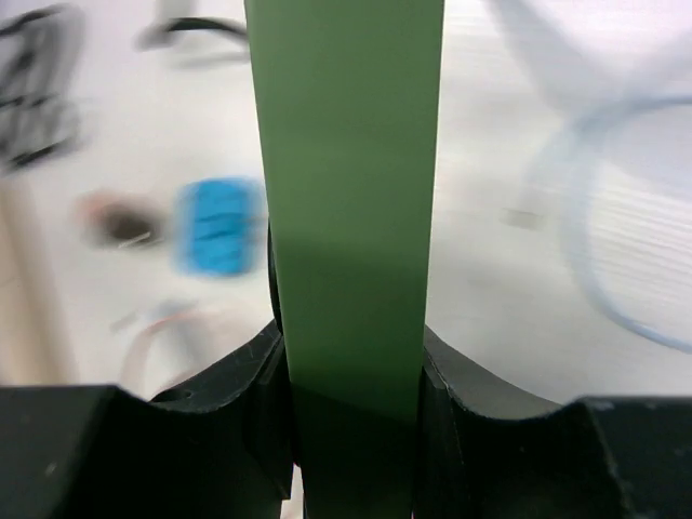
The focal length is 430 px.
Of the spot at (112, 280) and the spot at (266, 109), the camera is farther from the spot at (112, 280).
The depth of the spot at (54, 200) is 0.38 metres.
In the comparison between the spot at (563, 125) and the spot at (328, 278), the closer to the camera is the spot at (328, 278).
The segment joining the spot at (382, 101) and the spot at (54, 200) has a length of 0.41 metres.
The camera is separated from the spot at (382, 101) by 0.07 metres.
